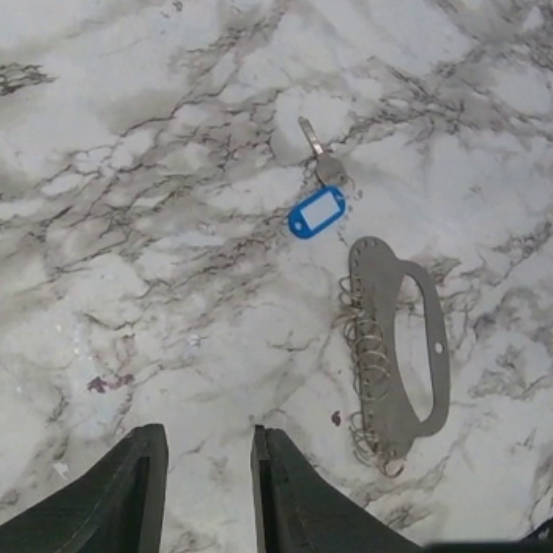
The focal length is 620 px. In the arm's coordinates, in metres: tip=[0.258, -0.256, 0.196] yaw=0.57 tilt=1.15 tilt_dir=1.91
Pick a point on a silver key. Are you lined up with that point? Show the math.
Silver key: pixel (331, 172)
Where the gripper would land if lowered straight down: (56, 474)
Offset right in the picture ≈ 0.169 m
Offset up in the picture ≈ 0.204 m
Picture right, in the arm's axes = (cos(yaw), sin(yaw)) = (cos(0.57), sin(0.57)) = (0.842, 0.540)
Picture up, in the arm's axes = (-sin(yaw), cos(yaw)) = (-0.540, 0.842)
Move = offset right * picture right + offset up * picture up = 0.169 * (0.842, 0.540) + 0.204 * (-0.540, 0.842) = (0.032, 0.263) m
Target = tip + move = (0.258, -0.256) + (0.032, 0.263) = (0.290, 0.007) m
Length of the move = sqrt(0.032^2 + 0.263^2) = 0.265 m
Lined up (within 0.02 m)? 0.265 >= 0.02, so no
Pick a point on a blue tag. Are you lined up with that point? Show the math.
Blue tag: pixel (323, 207)
Where the gripper would land if lowered straight down: (56, 474)
Offset right in the picture ≈ 0.160 m
Offset up in the picture ≈ 0.175 m
Picture right, in the arm's axes = (cos(yaw), sin(yaw)) = (cos(0.57), sin(0.57)) = (0.842, 0.540)
Picture up, in the arm's axes = (-sin(yaw), cos(yaw)) = (-0.540, 0.842)
Move = offset right * picture right + offset up * picture up = 0.160 * (0.842, 0.540) + 0.175 * (-0.540, 0.842) = (0.040, 0.234) m
Target = tip + move = (0.258, -0.256) + (0.040, 0.234) = (0.298, -0.022) m
Length of the move = sqrt(0.040^2 + 0.234^2) = 0.237 m
Lined up (within 0.02 m)? 0.237 >= 0.02, so no
